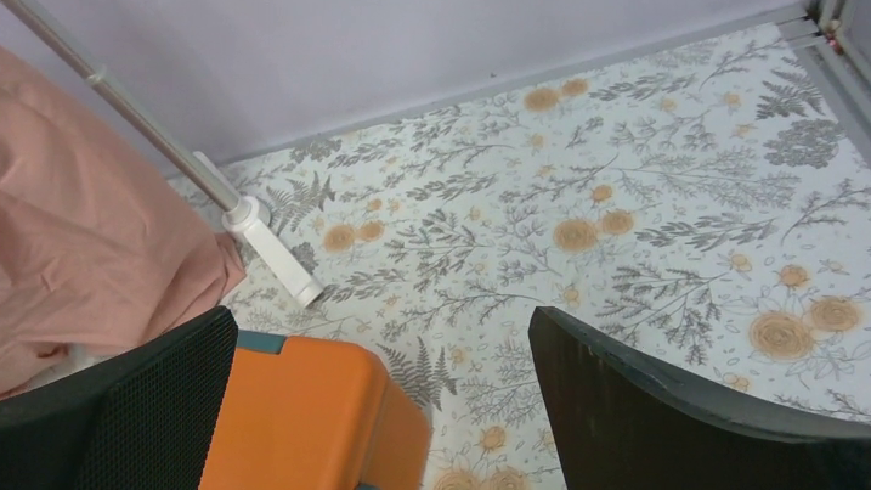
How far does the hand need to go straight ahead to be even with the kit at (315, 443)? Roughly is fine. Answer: 0.03 meters.
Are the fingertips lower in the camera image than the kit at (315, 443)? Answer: No.
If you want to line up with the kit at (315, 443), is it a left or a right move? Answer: Left.
